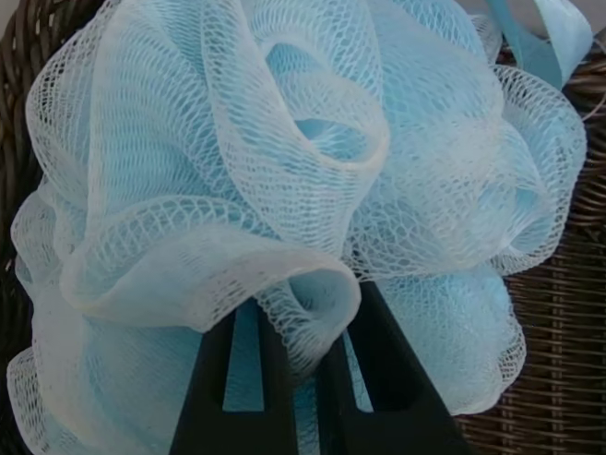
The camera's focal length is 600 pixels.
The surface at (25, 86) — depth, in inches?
Close to 7.1 inches.

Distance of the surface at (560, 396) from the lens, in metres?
That's 0.285 metres.

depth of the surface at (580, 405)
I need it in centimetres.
Looks like 28.5 centimetres.

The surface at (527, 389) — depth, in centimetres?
Estimated at 28.3 centimetres.

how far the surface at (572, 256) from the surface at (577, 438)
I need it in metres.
It comes to 0.085 metres.

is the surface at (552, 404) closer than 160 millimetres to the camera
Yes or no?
No.

